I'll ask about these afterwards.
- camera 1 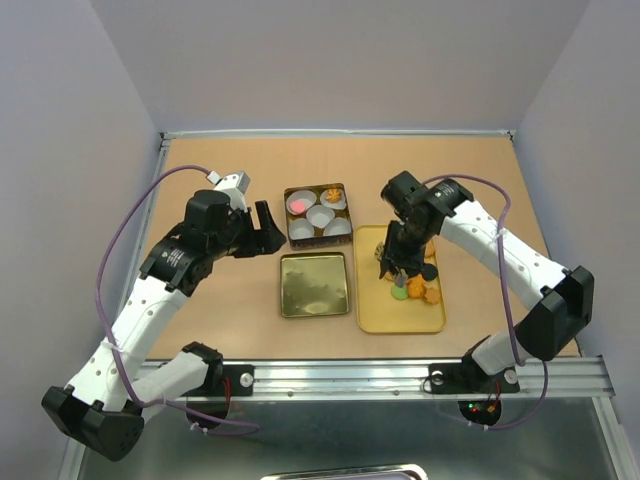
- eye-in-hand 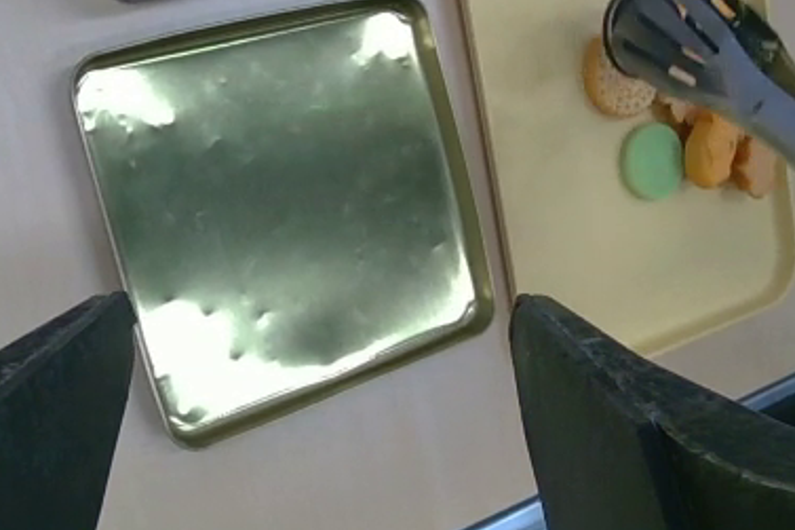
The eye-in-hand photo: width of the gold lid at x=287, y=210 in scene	17.7 cm
